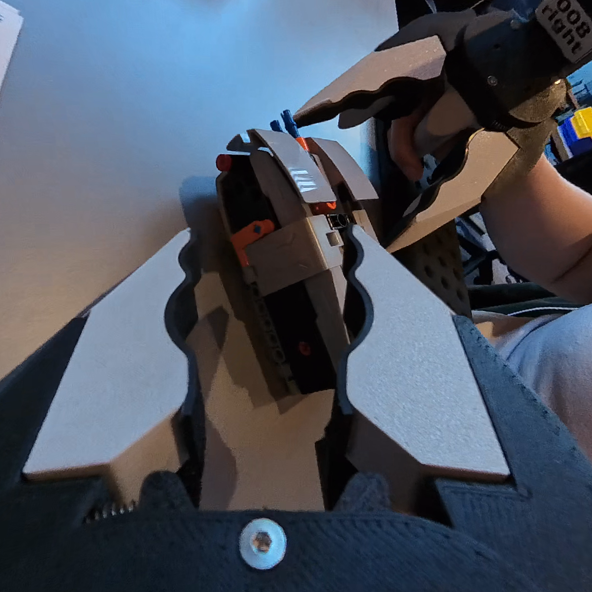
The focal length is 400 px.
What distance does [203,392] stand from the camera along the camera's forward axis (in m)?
0.16

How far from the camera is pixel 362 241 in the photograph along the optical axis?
12.2cm

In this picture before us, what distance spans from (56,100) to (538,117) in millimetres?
251

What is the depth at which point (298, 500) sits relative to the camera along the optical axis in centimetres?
18.3

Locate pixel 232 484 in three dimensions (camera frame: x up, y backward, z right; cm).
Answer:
(-7.3, -16.2, -2.6)

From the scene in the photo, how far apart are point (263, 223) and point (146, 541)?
0.13m

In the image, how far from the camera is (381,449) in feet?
0.23

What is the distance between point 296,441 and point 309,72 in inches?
11.04

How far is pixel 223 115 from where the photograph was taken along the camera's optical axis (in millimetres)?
223

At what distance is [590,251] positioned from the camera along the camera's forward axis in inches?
16.65

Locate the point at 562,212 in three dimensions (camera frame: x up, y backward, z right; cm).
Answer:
(8.3, -40.0, 25.9)

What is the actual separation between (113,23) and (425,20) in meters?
0.17

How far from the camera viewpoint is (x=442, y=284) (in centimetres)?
31.7

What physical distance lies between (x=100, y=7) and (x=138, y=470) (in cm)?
21.7

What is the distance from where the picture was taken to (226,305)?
0.18m

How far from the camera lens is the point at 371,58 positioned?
0.22 metres

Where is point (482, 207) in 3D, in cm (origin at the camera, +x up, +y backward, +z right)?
(9.3, -41.6, 19.0)
